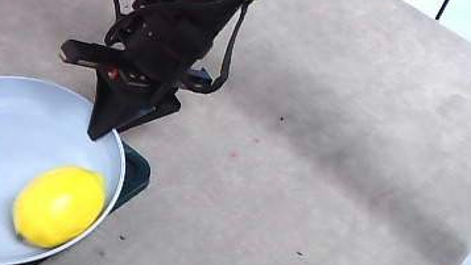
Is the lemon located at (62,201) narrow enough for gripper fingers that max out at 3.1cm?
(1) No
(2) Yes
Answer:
(1)
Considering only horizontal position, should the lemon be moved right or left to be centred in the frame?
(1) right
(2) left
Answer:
(1)
